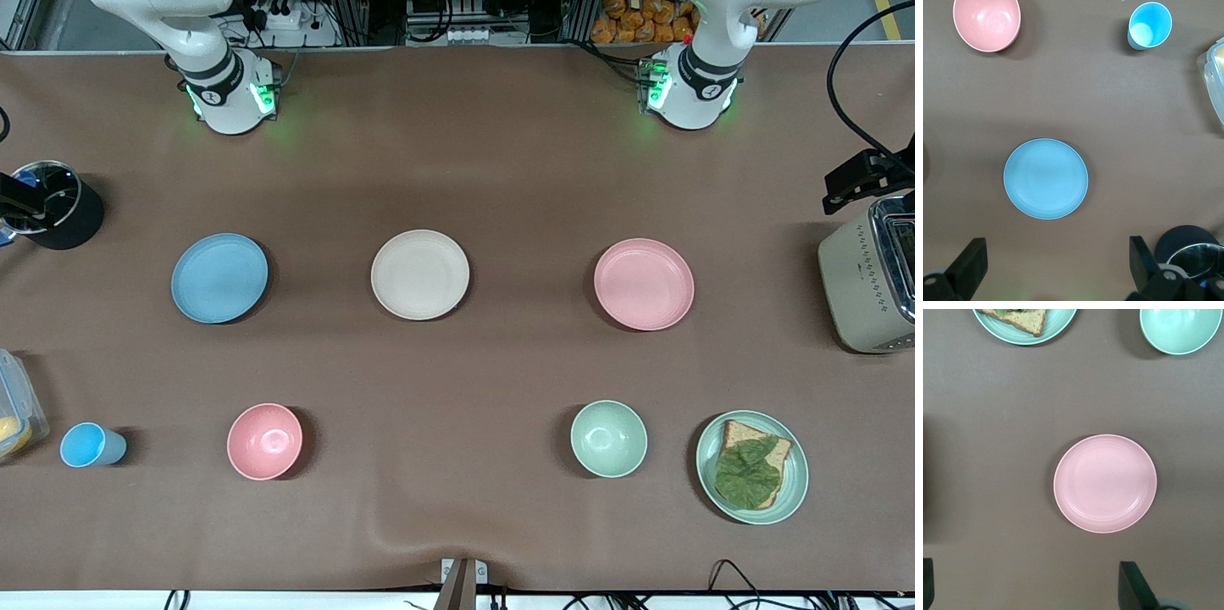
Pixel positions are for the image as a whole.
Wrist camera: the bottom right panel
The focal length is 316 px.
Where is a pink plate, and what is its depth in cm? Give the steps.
Position in the image: (1105, 482)
Opposite edges: (1053, 483), (1157, 483)
Size in the image = 1157 - 1053 = 104 px
Real size ≈ 20.2 cm
Distance = focal length × real size / size in the image = 316 × 20.2 / 104 = 61.4 cm
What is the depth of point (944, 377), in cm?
59.2
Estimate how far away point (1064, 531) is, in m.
0.65
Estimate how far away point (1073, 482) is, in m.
0.63
